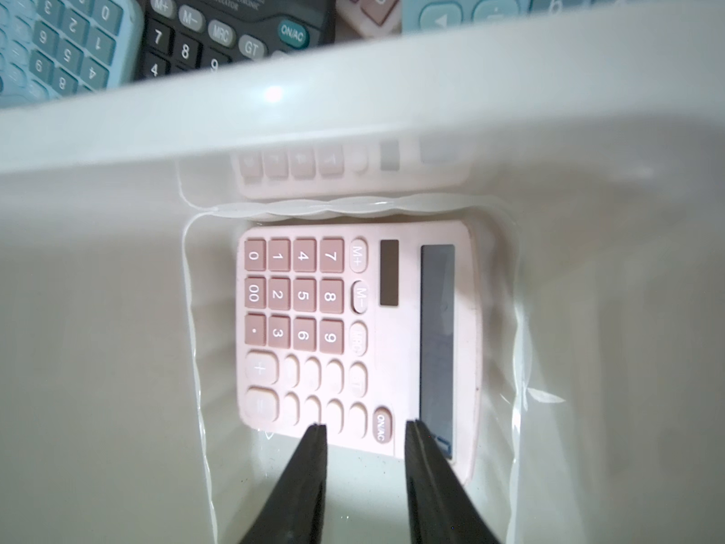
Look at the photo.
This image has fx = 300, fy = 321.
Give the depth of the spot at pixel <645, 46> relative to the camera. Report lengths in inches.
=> 1.3 inches
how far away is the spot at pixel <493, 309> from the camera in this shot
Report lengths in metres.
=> 0.156 metres
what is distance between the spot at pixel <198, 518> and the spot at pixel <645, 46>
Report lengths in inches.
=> 10.6 inches
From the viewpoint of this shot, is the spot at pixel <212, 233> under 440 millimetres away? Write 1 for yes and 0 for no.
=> 1
